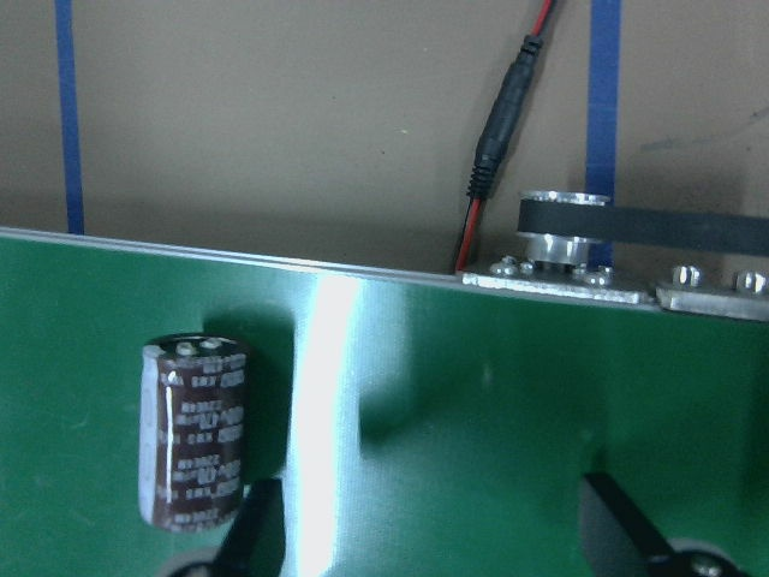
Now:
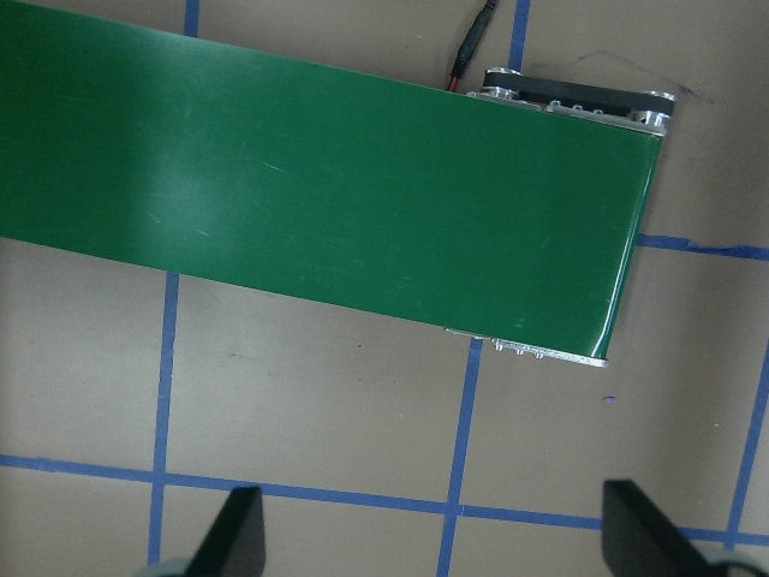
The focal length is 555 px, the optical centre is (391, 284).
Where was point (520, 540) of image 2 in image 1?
out of view
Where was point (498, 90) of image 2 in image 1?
[546, 245]
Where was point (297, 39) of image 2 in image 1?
[211, 170]
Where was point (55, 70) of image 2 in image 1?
out of view
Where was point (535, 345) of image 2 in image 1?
out of view
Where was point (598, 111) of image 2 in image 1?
out of view
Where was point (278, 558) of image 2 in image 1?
out of view
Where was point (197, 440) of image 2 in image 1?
out of view
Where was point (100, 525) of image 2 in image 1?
out of view
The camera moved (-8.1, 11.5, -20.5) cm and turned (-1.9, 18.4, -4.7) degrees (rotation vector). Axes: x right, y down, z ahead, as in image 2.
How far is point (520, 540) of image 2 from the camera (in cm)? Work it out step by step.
In image 1: out of view, so can't triangulate
Estimated depth ≈ 47.4 cm
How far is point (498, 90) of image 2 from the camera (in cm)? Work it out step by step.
In image 1: (546, 245)
Lens distortion: small
Without the rotation = (546, 245) rotated by (1.9, -18.4, 4.7) degrees = (368, 233)
Parallax in y = 233 − 90 = 143 px
Pixels from centre = 233 − 284 = -51 px
Depth = (focal length × move down − pixels from centre × move ahead) / parallax = (555 × 11.5 − (-51) × (-20.5)) / 143 = (6382.5 − 1045.5) / 143 = 5337 / 143 = 37.3 cm
